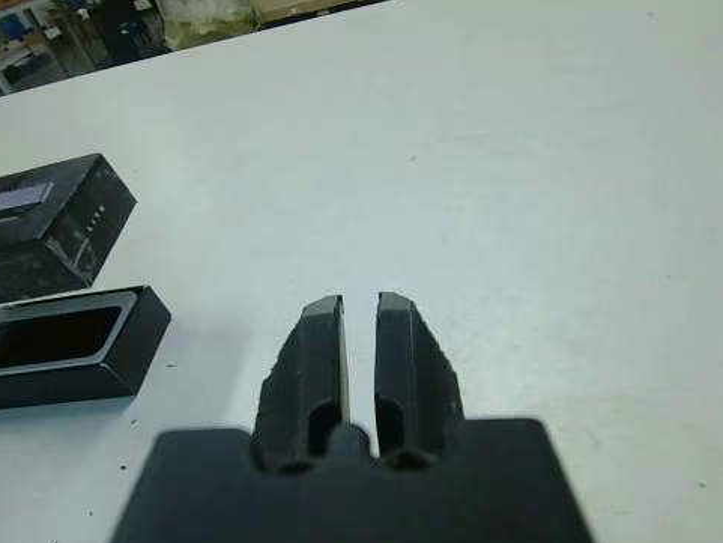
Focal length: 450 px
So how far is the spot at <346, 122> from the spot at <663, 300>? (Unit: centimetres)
26

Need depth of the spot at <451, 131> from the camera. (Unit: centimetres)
31

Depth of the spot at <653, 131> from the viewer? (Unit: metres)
0.26

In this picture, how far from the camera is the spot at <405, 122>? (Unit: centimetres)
33

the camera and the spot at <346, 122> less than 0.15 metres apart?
No

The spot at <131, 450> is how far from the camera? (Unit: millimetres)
168

